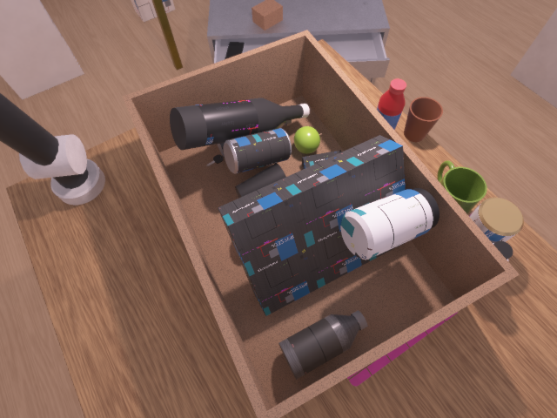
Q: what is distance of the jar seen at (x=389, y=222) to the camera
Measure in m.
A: 0.51m.
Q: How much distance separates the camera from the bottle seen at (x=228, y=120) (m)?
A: 0.66m.
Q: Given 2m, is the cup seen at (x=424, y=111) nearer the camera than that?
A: Yes.
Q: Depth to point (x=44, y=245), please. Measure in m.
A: 0.72m.
